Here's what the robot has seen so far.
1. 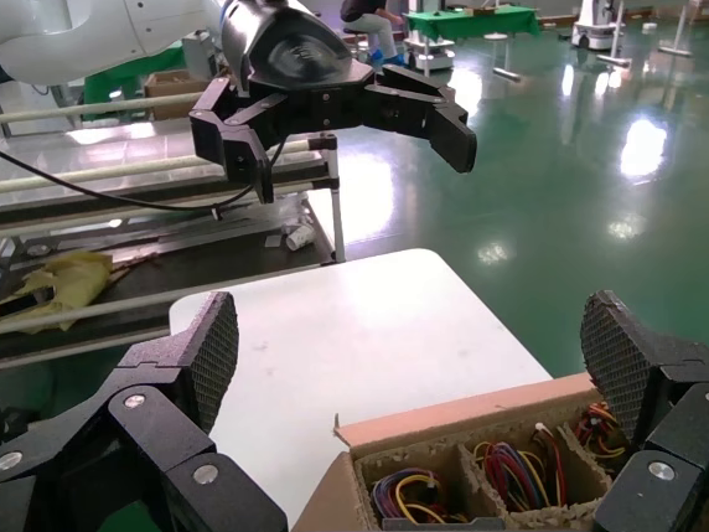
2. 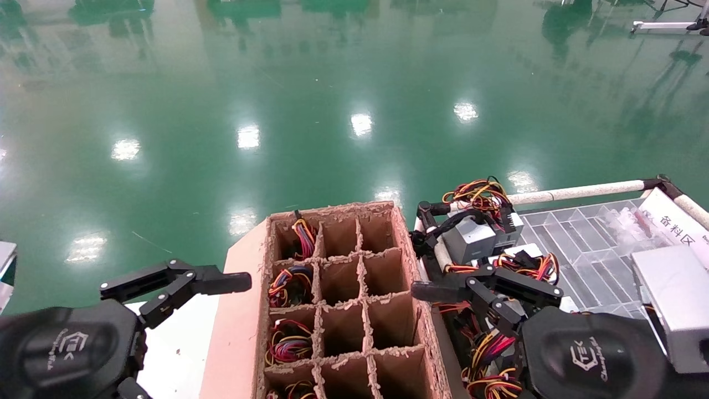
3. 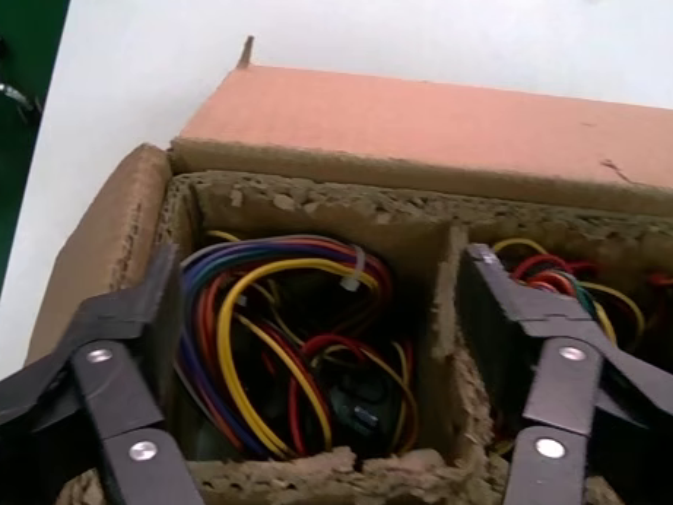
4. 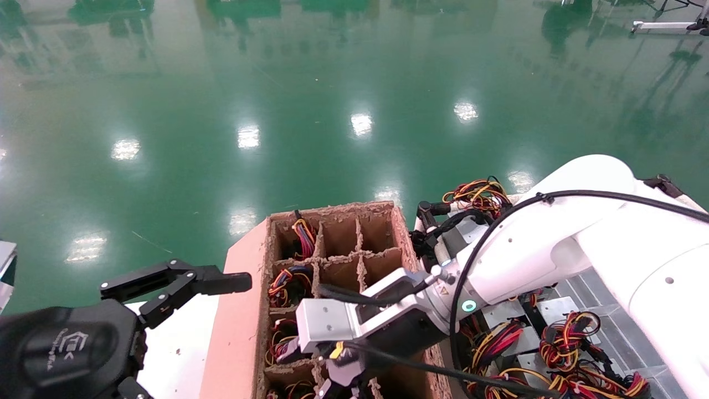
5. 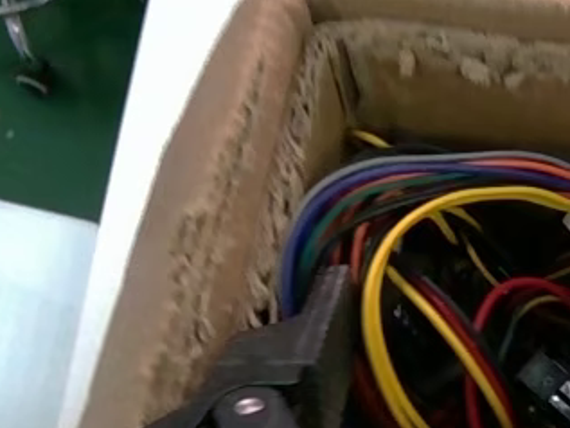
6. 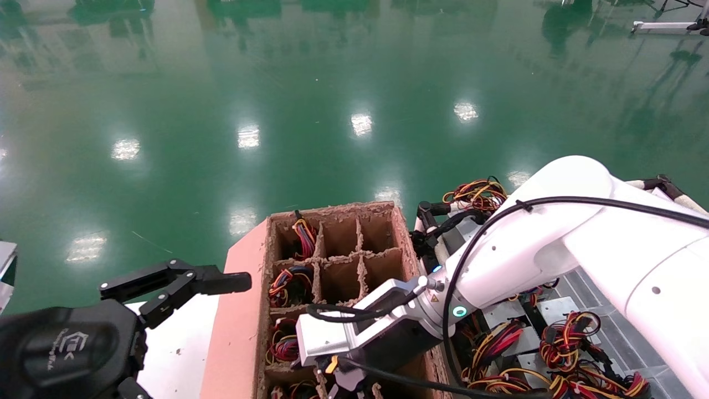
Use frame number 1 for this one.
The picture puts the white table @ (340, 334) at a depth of 3.2 feet.
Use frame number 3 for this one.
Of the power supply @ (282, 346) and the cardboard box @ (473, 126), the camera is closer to the power supply.
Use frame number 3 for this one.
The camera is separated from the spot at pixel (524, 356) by 0.4 feet.
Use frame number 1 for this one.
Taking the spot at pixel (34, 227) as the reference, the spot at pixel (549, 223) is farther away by 4.2 feet.
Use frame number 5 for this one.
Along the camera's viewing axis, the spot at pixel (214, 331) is 0.5 feet out.
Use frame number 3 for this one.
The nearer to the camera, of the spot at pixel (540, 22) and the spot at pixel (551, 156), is the spot at pixel (551, 156).
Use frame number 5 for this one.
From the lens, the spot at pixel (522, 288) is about 0.6 feet away.
